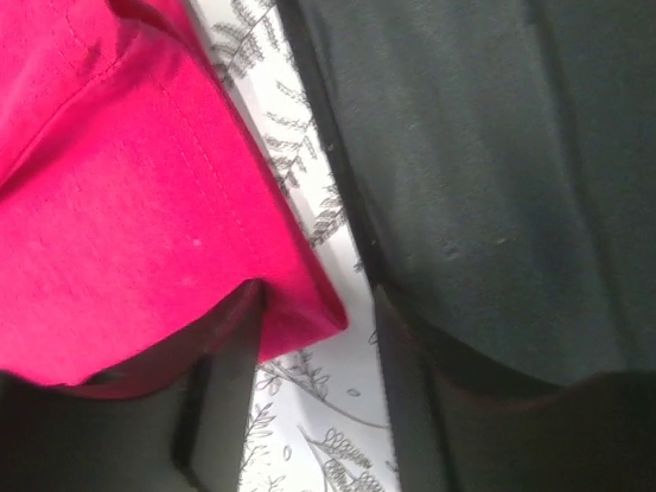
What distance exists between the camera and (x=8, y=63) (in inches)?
5.60

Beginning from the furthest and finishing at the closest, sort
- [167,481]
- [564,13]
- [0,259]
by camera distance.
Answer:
1. [0,259]
2. [564,13]
3. [167,481]

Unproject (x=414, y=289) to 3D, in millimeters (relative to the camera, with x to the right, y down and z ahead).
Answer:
(28, 14, 149)

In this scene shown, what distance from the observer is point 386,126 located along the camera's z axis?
14.1 centimetres

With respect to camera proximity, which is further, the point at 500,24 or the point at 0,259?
the point at 0,259

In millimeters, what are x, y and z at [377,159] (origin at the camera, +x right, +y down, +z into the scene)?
(15, -27, 143)

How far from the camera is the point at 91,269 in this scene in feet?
0.505

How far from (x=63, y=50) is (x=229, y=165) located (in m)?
0.052

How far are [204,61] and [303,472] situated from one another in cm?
14.2

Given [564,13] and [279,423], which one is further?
[279,423]

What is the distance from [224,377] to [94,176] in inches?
3.57

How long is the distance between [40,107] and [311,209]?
3.21 inches

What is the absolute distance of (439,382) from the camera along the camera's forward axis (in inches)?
2.86

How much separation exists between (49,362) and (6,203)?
58 millimetres

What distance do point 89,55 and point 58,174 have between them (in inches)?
1.88

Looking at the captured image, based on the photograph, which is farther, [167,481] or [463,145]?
[463,145]

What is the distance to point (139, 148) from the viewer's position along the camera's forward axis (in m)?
0.141

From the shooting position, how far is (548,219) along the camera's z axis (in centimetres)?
14.2

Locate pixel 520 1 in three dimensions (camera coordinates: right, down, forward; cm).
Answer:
(5.5, -7.0, 13.1)

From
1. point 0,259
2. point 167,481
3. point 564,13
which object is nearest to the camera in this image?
point 167,481

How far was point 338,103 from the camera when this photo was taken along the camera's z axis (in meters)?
0.141

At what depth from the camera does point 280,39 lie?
5.45 inches

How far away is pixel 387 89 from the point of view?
13.9 cm
